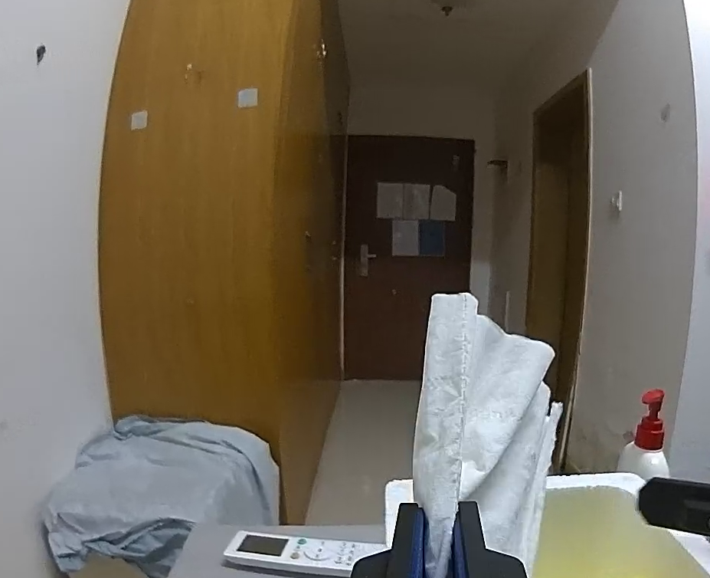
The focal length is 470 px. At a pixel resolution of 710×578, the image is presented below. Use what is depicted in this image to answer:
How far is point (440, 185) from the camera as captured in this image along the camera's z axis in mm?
3845

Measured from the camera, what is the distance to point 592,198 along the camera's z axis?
6.423 ft

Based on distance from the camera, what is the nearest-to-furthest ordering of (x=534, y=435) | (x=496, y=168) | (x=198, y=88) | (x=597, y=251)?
(x=534, y=435), (x=198, y=88), (x=597, y=251), (x=496, y=168)

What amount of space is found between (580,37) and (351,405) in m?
2.793

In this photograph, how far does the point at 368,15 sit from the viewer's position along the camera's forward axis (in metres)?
2.646

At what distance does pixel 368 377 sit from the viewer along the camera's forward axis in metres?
3.971

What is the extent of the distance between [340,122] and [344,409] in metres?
2.040

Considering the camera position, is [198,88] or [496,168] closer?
[198,88]

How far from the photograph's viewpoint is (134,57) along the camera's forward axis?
1325mm

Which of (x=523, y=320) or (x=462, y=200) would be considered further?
(x=462, y=200)

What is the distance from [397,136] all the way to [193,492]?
11.145 feet

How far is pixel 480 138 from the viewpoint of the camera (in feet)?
12.431

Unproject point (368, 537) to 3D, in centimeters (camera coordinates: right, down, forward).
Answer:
(0.9, 26.9, 46.5)

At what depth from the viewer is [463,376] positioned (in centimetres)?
12.8

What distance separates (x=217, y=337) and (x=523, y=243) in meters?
2.236

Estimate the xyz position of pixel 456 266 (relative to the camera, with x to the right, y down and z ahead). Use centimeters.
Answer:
(83.8, -19.8, 387.9)

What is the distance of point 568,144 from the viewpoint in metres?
2.474

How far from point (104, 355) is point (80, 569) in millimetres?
708

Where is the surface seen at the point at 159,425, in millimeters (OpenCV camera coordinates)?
(-628, 391, 1354)

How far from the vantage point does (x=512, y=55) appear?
3024 mm

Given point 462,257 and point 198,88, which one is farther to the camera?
point 462,257

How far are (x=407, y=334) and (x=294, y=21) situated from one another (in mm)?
2938

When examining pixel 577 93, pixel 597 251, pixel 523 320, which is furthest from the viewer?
pixel 523 320
